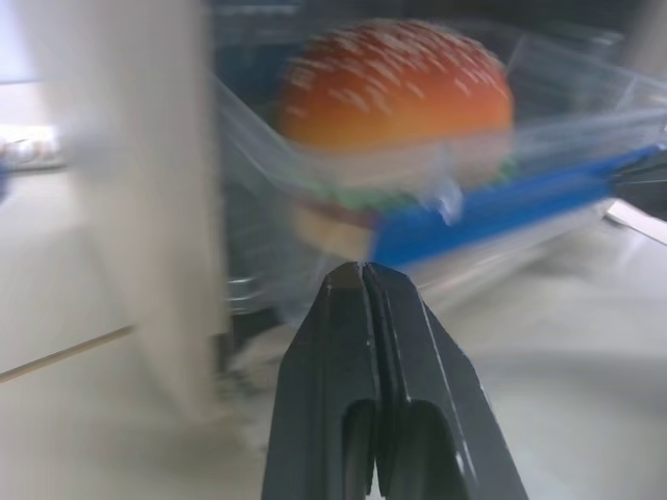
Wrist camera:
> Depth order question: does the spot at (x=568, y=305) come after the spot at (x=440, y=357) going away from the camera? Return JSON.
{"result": true}
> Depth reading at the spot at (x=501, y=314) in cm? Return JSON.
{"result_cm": 21}
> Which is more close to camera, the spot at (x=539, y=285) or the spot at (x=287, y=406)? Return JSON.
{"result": "spot at (x=287, y=406)"}
